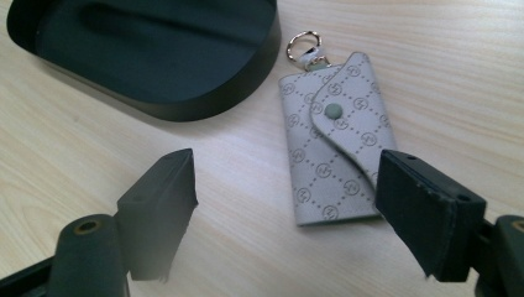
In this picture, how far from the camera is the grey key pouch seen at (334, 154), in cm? About 15.8 cm
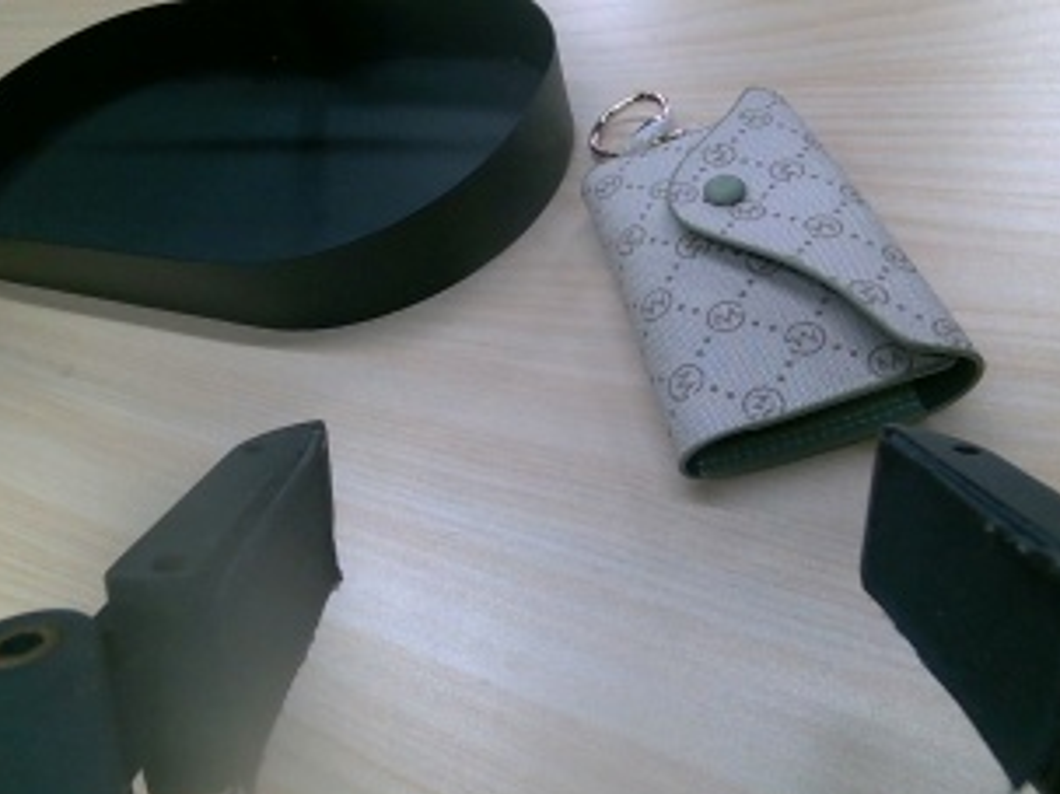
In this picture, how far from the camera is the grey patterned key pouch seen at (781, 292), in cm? About 17.1 cm
